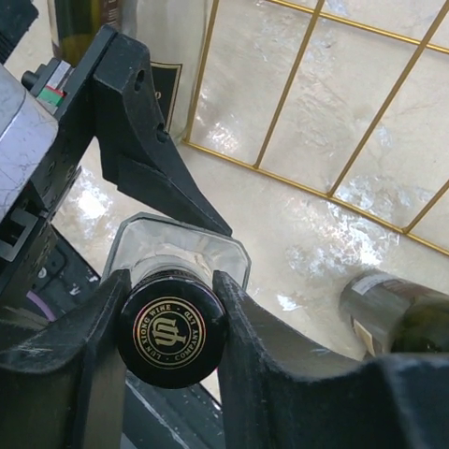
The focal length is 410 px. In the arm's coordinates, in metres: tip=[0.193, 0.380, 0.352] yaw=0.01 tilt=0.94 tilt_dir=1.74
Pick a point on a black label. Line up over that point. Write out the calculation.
Black label: at (166, 72)
Where the gripper would land: (170, 301)
Gap right in the picture: about -0.047 m
Gap up in the picture: about 0.192 m
Picture right, in the arm's axes = (cos(yaw), sin(yaw)) = (cos(0.01), sin(0.01)) = (1.000, 0.010)
Picture up, in the arm's axes = (-sin(yaw), cos(yaw)) = (-0.010, 1.000)
Move = gap right * picture right + gap up * picture up = -0.047 * (1.000, 0.010) + 0.192 * (-0.010, 1.000) = (-0.049, 0.192) m
Target = tip + move = (0.193, 0.380) + (-0.049, 0.192) = (0.144, 0.572) m
Distance to move = sqrt((-0.049)^2 + 0.192^2) = 0.198 m
Lined up before moving (within 0.02 m)? 0.198 >= 0.02, so no
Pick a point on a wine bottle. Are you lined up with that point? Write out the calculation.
Wine bottle: at (164, 22)
Where the gripper would land: (170, 301)
Gap right in the picture: about -0.044 m
Gap up in the picture: about 0.225 m
Picture right, in the arm's axes = (cos(yaw), sin(yaw)) = (cos(0.01), sin(0.01)) = (1.000, 0.010)
Picture up, in the arm's axes = (-sin(yaw), cos(yaw)) = (-0.010, 1.000)
Move = gap right * picture right + gap up * picture up = -0.044 * (1.000, 0.010) + 0.225 * (-0.010, 1.000) = (-0.046, 0.225) m
Target = tip + move = (0.193, 0.380) + (-0.046, 0.225) = (0.147, 0.605) m
Distance to move = sqrt((-0.046)^2 + 0.225^2) = 0.230 m
Lined up (within 0.02 m)? 0.230 >= 0.02, so no
